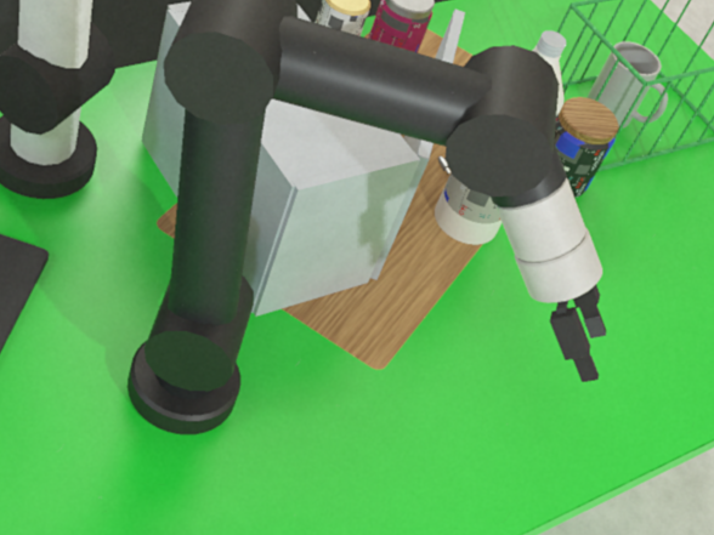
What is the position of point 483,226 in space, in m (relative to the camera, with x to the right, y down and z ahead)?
(0.164, -0.054, 1.671)

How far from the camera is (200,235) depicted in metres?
1.186

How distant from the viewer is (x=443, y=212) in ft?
5.533

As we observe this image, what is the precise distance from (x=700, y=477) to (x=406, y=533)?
1.163m

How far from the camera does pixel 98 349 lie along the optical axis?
4.658 feet

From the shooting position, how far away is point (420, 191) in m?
1.736

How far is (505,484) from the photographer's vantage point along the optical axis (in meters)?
1.452

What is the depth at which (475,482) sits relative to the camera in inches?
56.79

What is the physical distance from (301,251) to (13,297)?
32.8 centimetres

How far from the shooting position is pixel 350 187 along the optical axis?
1.410 m

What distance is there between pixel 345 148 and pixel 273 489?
381 millimetres

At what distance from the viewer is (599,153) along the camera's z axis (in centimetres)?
174.2

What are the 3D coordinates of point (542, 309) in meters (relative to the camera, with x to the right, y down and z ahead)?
(0.236, 0.054, 1.650)

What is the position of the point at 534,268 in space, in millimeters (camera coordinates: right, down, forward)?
(163, 1, 1187)

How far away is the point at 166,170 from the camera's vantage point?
1.612 m
